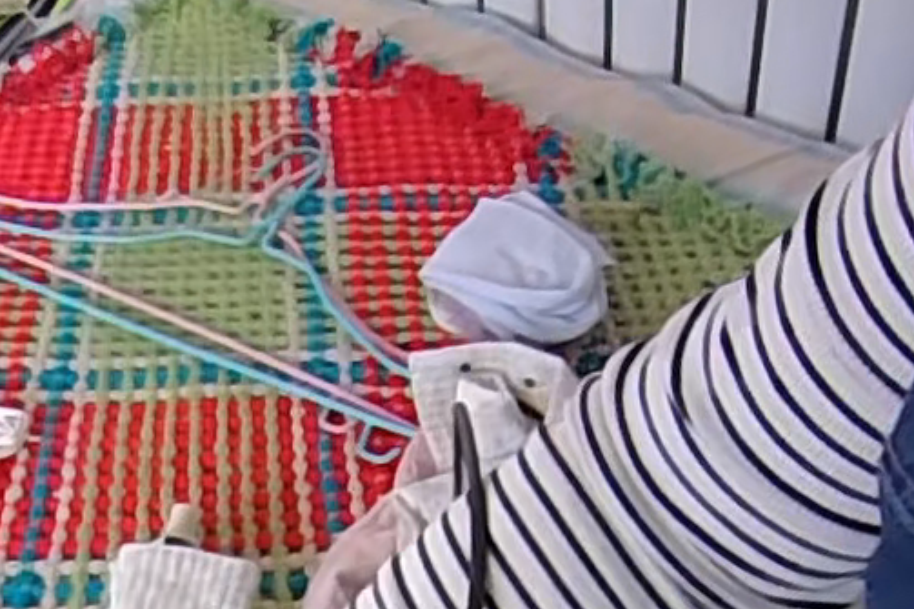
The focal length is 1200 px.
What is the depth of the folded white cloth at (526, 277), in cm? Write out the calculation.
Edges: (419, 275), (606, 276)
True size ≈ 11.7 cm
Size in pixels = √((606 - 419)² + (276 - 275)²) = 187 px
Depth = focal length · true size / size in pixels = 1200 · 11.7 / 187 = 75.1 cm
